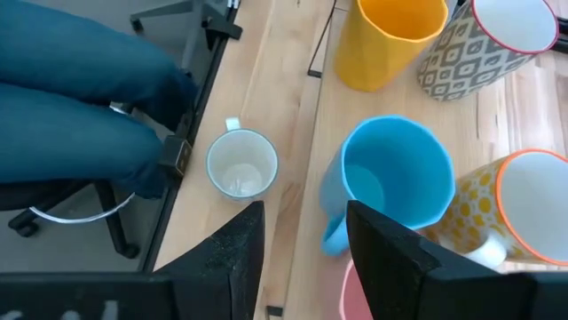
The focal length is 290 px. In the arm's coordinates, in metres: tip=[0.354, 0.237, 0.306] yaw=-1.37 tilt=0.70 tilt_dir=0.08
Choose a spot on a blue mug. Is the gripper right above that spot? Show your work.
Blue mug: pixel (389, 172)
Going straight down, the gripper lands at: (264, 250)
Offset right in the image: about 0.113 m
Offset up in the image: about 0.068 m
Image right, in the arm's axes = (cos(yaw), sin(yaw)) = (cos(-1.37), sin(-1.37)) = (0.199, -0.980)
Image up, in the arm's axes = (-sin(yaw), cos(yaw)) = (0.980, 0.199)
Move = offset right * image right + offset up * image up = 0.113 * (0.199, -0.980) + 0.068 * (0.980, 0.199) = (0.089, -0.097) m
Target = tip + move = (0.354, 0.237) + (0.089, -0.097) = (0.443, 0.140) m
Length of the move = sqrt(0.089^2 + (-0.097)^2) = 0.132 m
Lined up (within 0.02 m)? 0.132 >= 0.02, so no
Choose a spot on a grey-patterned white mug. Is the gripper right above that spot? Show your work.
Grey-patterned white mug: pixel (500, 31)
Going straight down, the gripper lands at: (264, 250)
Offset right in the image: about 0.195 m
Offset up in the image: about 0.179 m
Image right, in the arm's axes = (cos(yaw), sin(yaw)) = (cos(-1.37), sin(-1.37)) = (0.199, -0.980)
Image up, in the arm's axes = (-sin(yaw), cos(yaw)) = (0.980, 0.199)
Move = offset right * image right + offset up * image up = 0.195 * (0.199, -0.980) + 0.179 * (0.980, 0.199) = (0.214, -0.155) m
Target = tip + move = (0.354, 0.237) + (0.214, -0.155) = (0.568, 0.082) m
Length of the move = sqrt(0.214^2 + (-0.155)^2) = 0.264 m
Lined up (within 0.02 m)? 0.264 >= 0.02, so no
